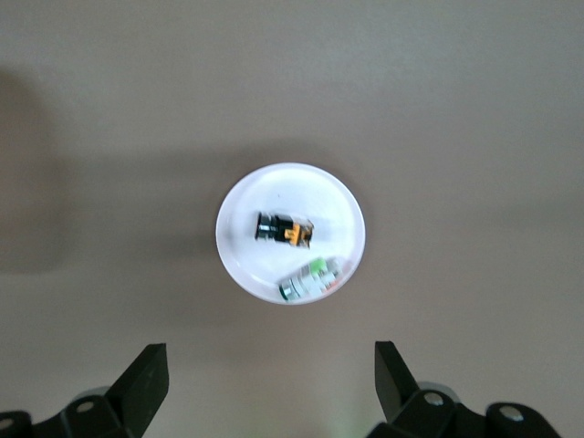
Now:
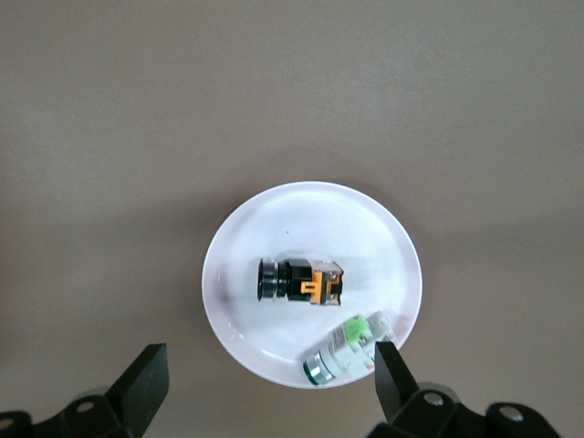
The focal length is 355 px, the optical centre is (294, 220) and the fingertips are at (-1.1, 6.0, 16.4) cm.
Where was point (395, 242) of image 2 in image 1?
[351, 211]
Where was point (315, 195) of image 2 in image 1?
[301, 173]
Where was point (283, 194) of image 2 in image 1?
[279, 170]
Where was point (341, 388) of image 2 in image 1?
[304, 305]
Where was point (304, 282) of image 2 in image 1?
[287, 230]
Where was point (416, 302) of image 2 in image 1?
[359, 253]
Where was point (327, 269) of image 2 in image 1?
[303, 224]
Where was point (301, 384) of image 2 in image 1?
[276, 299]
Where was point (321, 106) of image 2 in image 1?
[313, 111]
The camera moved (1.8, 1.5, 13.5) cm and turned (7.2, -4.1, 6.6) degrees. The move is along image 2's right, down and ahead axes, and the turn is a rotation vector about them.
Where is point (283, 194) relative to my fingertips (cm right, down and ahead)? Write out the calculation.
Same point in image 1: (279, 170)
Lens distortion: small
With the camera's turn undone = (279, 170) rotated by (-7.2, 4.1, -6.6) degrees = (301, 215)
Disparity in y = 215 - 194 = 21 px
Pixels from centre = 215 - 220 = -5 px
Depth = (focal length * move down - pixels from centre * move ahead) / disparity = (355 * 1.5 - (-5) * 13.5) / 21 = (532.5 - (-67.5)) / 21 = 600 / 21 = 28.6 cm
Right of the camera = (x - centre x) * depth / focal length = (283 - 294) * 28.6 / 355 = -0.9 cm
Down from the camera = (y - centre y) * depth / focal length = (194 - 220) * 28.6 / 355 = -2.1 cm
From the fingertips = (right, down, depth) - fingertips = (-0.9, -2.1, 28.6) - (-1.1, 6.0, 16.4) = (0.2, -8.1, 12.2) cm
Between the fingers? no
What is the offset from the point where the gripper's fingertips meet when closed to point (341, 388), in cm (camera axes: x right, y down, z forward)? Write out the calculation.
Same point in image 1: (304, 305)
Lens distortion: small
With the camera's turn undone = (304, 305) rotated by (-7.2, 4.1, -6.6) degrees = (343, 351)
Disparity in y = 351 - 388 = -37 px
Pixels from centre = 351 - 220 = 131 px
Depth = (focal length * move down - pixels from centre * move ahead) / disparity = (355 * 1.5 - 131 * 13.5) / (-37) = (532.5 - 1768.5) / (-37) = -1236 / (-37) = 33.4 cm
Right of the camera: about 4.5 cm
Down from the camera: about 16.0 cm
From the fingertips = (right, down, depth) - fingertips = (4.5, 16.0, 33.4) - (-1.1, 6.0, 16.4) = (5.6, 10.0, 17.0) cm
Between the fingers? no
